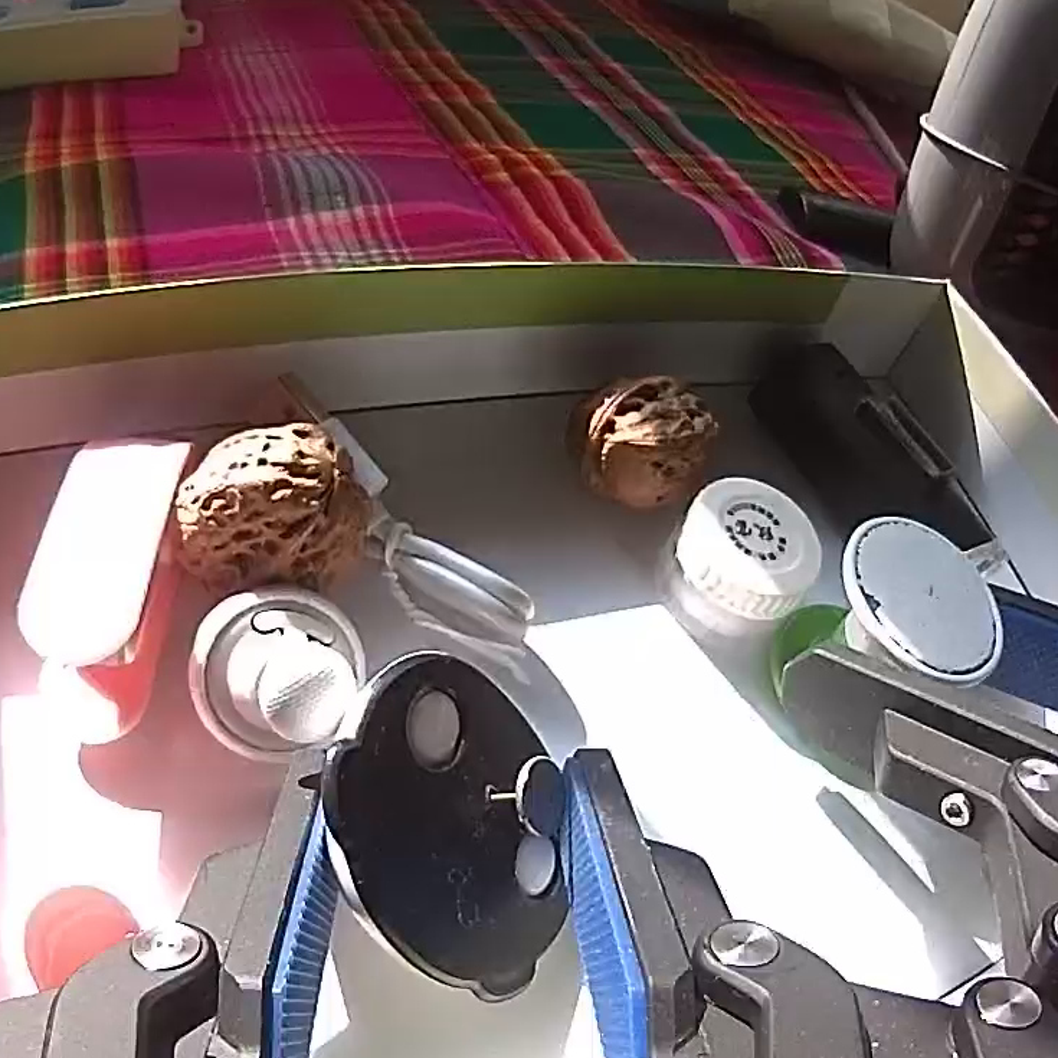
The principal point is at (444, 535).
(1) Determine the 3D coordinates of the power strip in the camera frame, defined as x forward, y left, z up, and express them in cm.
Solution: (23.8, 13.5, 16.7)
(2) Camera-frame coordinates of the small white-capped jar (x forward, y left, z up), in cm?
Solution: (14.9, -5.2, 0.0)
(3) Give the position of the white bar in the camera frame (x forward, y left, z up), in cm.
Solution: (11.9, 5.0, 0.0)
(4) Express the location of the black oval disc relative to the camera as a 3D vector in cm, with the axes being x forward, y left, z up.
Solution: (10.9, 0.1, -3.7)
